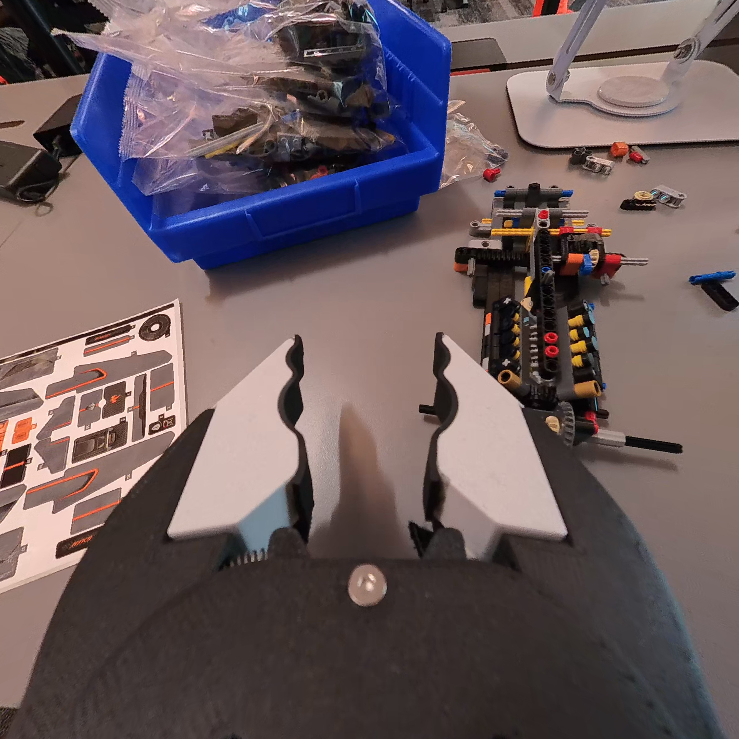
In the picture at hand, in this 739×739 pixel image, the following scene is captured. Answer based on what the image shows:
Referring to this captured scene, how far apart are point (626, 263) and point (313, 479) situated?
22.3 centimetres

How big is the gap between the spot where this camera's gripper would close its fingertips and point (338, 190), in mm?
124

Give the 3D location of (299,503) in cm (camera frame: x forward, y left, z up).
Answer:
(7.3, 1.7, -3.2)

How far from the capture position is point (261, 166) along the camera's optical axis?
0.727 ft

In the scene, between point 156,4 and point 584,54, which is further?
point 584,54

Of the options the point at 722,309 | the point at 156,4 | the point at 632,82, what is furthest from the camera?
the point at 632,82

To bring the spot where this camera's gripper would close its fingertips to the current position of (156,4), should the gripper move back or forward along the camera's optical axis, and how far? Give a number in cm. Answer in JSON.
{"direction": "forward", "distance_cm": 1.9}

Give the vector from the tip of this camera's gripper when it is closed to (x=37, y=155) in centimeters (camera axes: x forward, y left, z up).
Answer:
(17.7, 35.2, 21.1)

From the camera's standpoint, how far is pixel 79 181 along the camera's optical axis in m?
0.344

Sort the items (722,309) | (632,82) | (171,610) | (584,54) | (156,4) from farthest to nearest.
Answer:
1. (584,54)
2. (632,82)
3. (722,309)
4. (156,4)
5. (171,610)

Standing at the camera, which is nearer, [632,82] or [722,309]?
[722,309]

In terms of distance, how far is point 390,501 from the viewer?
157mm

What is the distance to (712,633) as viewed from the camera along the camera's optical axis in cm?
12.3

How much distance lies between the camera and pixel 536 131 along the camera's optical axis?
30.6 centimetres

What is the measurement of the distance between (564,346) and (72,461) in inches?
11.13

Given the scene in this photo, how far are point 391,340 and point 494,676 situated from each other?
175 millimetres

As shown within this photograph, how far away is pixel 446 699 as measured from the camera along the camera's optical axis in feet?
0.127

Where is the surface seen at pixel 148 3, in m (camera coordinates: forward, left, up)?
(0.171, 0.122, 0.202)

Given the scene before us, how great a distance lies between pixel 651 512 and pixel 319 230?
26.7 cm

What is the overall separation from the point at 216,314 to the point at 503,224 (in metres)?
0.219

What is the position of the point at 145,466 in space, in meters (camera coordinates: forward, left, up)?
(0.176, 0.128, -0.055)

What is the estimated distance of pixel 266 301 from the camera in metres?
0.232

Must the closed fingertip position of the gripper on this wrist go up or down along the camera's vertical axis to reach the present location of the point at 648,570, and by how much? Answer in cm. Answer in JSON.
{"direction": "down", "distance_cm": 5.1}

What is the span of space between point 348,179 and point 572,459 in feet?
0.691

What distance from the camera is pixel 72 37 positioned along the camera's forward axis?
0.525 ft

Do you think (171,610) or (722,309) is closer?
(171,610)

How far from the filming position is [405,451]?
16.9 cm
